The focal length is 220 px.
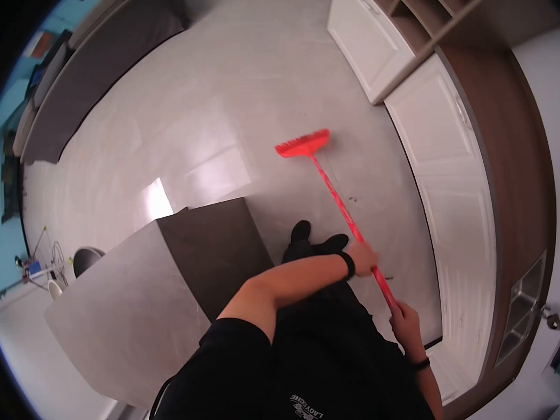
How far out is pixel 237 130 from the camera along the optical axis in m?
1.330

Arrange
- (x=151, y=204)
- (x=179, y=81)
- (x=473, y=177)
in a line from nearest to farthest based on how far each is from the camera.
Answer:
(x=473, y=177) → (x=179, y=81) → (x=151, y=204)

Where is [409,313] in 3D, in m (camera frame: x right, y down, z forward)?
(0.304, 0.247, 0.401)

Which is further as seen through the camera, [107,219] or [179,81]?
[107,219]

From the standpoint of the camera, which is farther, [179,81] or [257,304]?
[179,81]

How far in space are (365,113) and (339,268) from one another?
1.206 meters

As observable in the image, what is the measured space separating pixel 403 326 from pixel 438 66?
0.926 meters

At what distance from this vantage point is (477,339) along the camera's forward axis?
0.703 metres

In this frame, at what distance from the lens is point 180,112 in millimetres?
1293

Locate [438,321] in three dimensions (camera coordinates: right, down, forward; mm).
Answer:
(1293, 920, 1244)

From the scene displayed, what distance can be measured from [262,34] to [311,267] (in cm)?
166.2

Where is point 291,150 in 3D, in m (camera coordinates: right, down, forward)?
(0.057, -0.329, 1.153)

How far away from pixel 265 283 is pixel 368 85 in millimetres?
1331

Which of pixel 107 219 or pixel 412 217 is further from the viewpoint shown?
pixel 107 219

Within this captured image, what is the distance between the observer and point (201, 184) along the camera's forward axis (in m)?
1.412

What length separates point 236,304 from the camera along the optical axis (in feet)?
1.007

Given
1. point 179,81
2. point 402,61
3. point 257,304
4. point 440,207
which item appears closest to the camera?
point 257,304

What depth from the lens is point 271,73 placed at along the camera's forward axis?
1.259 meters

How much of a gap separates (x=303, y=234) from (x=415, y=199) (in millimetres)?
789

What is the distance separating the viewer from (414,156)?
41.73 inches

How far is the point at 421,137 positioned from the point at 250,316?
1.154 meters

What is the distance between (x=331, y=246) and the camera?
135.1 centimetres

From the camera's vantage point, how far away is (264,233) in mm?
1325
